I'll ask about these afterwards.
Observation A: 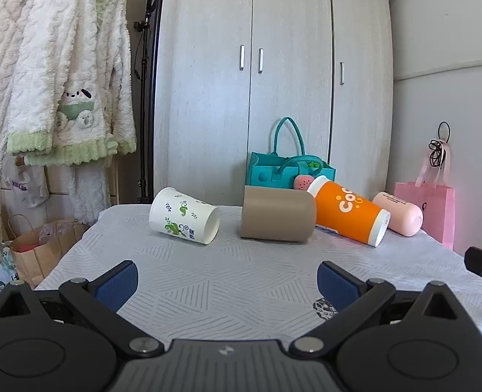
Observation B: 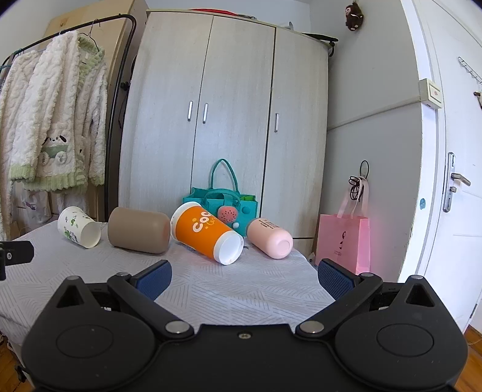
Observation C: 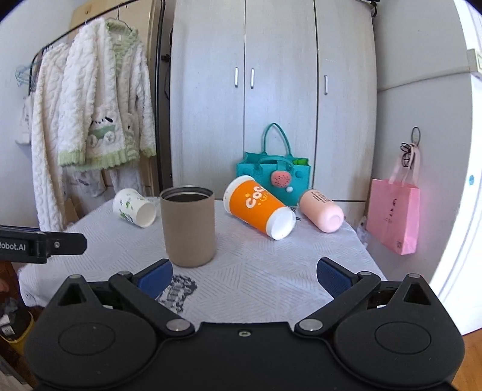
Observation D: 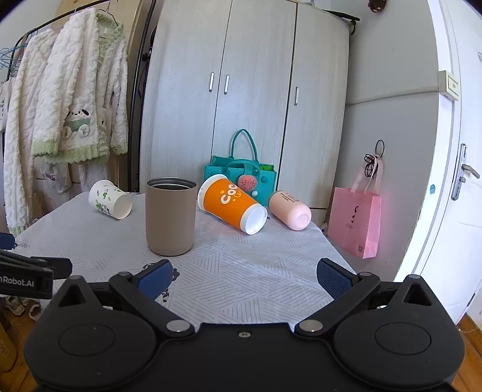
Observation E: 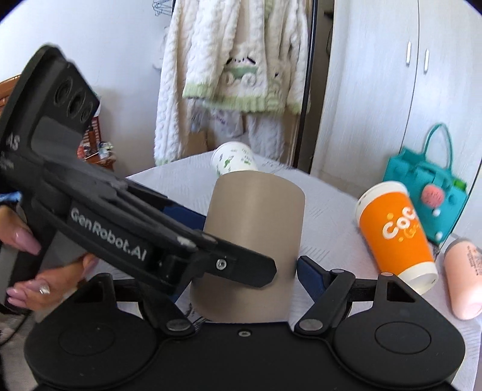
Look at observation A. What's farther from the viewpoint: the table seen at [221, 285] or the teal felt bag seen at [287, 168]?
teal felt bag
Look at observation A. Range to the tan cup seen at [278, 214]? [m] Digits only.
0.387
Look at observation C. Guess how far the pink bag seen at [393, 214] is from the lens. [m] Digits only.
0.787
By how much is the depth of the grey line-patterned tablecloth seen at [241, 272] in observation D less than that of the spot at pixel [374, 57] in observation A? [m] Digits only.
0.776
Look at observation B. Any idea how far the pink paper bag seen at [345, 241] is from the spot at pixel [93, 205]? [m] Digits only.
1.264
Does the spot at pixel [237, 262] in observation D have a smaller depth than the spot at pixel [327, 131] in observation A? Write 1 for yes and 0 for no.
1
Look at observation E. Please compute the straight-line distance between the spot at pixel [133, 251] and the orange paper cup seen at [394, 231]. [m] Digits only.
0.250
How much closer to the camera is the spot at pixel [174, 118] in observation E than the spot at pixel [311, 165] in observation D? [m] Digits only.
0.316
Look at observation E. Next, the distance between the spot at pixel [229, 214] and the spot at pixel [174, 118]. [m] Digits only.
0.890
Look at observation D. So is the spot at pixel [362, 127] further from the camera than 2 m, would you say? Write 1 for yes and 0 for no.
0
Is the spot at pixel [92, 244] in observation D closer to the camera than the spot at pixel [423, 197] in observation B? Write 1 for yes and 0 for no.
1
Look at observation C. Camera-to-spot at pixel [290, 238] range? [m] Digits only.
0.411
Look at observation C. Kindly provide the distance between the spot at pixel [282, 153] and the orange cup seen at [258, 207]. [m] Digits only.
0.708
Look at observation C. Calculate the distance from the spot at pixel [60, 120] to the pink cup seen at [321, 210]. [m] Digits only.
0.869
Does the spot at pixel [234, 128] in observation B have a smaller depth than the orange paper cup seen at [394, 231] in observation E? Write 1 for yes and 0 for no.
0
